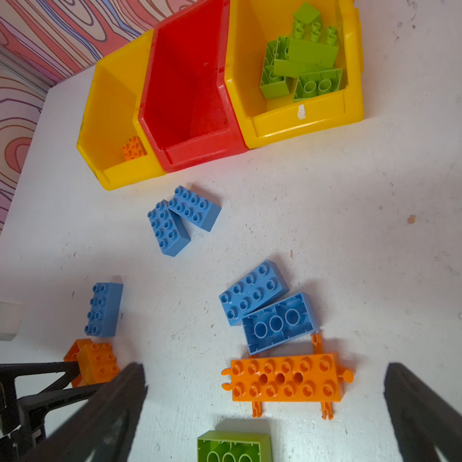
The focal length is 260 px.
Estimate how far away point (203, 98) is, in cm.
38.6
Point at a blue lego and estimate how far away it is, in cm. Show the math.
Position in the image: (261, 286)
Opposite edges: (224, 311), (280, 273)
Size in the image = sqrt((280 - 224)^2 + (311 - 273)^2) = 68 px
Real size ≈ 6.6 cm
Distance from the camera = focal length * real size / size in the image = 260 * 6.6 / 68 = 25.2 cm
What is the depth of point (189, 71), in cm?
39.3
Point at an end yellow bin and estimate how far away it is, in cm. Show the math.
Position in the image: (110, 124)
Opposite edges: (112, 53), (123, 186)
Size in the image = sqrt((123 - 112)^2 + (186 - 53)^2) = 133 px
Real size ≈ 18.6 cm
Distance from the camera = focal length * real size / size in the image = 260 * 18.6 / 133 = 36.4 cm
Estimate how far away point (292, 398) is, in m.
0.209
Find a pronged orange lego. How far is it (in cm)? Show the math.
Position in the image: (287, 379)
Opposite edges: (247, 401), (346, 368)
Size in the image = sqrt((346 - 247)^2 + (401 - 368)^2) = 104 px
Real size ≈ 8.9 cm
Distance from the camera = focal length * real size / size in the image = 260 * 8.9 / 104 = 22.2 cm
